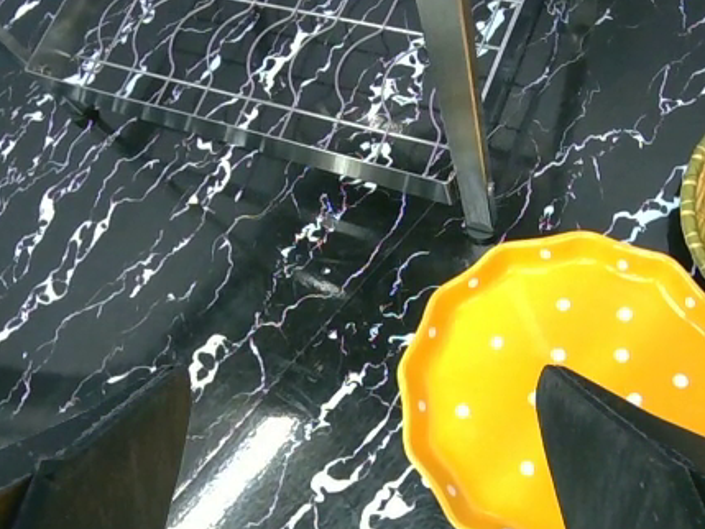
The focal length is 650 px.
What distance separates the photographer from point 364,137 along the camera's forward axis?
19.87 inches

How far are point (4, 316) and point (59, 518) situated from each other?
1.687ft

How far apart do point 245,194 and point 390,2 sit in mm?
202

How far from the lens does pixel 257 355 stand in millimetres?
463

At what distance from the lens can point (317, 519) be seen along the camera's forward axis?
411 mm

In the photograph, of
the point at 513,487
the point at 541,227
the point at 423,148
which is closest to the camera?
the point at 513,487

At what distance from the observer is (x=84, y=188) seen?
1.843ft

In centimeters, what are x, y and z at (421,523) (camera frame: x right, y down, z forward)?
(4.3, 16.2, 39.3)

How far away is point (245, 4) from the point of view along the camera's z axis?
587mm

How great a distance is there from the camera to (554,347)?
0.385 m

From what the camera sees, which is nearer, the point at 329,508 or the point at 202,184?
the point at 329,508

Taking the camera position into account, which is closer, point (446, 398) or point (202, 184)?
point (446, 398)

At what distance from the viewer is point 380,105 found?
511mm

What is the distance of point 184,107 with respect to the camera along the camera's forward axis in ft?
1.849

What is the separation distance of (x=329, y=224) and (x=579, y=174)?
0.182 metres

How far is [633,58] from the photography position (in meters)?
0.468

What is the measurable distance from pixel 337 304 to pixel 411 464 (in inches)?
4.84

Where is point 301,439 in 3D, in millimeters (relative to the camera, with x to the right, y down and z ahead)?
(-34, 119, 433)

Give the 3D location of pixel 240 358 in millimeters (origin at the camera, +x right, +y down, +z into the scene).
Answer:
(-81, 69, 466)

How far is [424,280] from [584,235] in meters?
0.112

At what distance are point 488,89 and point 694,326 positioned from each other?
0.230m

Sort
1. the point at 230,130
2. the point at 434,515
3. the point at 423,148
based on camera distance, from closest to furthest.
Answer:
the point at 434,515
the point at 423,148
the point at 230,130

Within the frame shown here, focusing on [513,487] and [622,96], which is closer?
[513,487]
